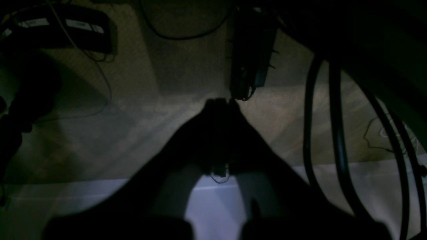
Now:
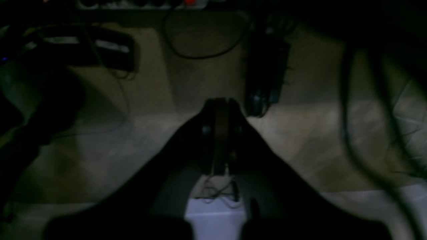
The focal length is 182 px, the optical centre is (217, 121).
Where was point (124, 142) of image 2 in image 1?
[109, 125]
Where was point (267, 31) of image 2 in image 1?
[255, 9]
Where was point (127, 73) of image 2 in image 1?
[105, 55]
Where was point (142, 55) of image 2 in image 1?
[119, 35]
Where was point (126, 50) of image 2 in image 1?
[101, 30]
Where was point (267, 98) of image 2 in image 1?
[253, 82]
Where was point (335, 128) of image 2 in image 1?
[318, 109]
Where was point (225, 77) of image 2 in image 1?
[209, 59]
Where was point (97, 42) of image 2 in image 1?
[67, 21]
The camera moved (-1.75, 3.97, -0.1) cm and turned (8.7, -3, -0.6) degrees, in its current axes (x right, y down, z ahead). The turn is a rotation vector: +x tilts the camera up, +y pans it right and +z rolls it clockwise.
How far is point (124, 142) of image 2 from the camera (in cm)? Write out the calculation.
Match in image 1: (109, 125)
Lens distortion: small
Without the rotation = (109, 125) rotated by (-8.7, 3, 0.6) degrees = (120, 151)
Shift in y = 151 - 142 = 9 px, too small to triangulate
Estimated depth: about 80.4 cm
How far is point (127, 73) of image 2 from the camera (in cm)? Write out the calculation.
Match in image 1: (105, 55)
Lens distortion: small
Without the rotation = (105, 55) rotated by (-8.7, 3, 0.6) degrees = (122, 85)
Shift in y = 85 - 73 = 12 px
Pixels from centre = 85 - 121 = -36 px
Depth = (focal length * move down - pixels from centre * move ahead) / shift = (182 * 3.97 - (-36) * (-0.1)) / 12 = (722.54 - 3.6) / 12 = 718.94 / 12 = 59.9 cm
